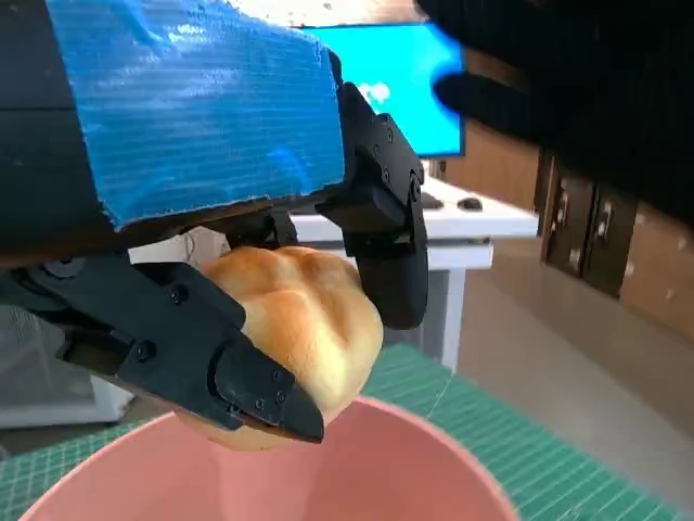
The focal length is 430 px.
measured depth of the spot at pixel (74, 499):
0.178 m
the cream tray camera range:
not visible
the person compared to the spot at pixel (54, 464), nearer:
no person in view
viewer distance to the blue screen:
1.132 m
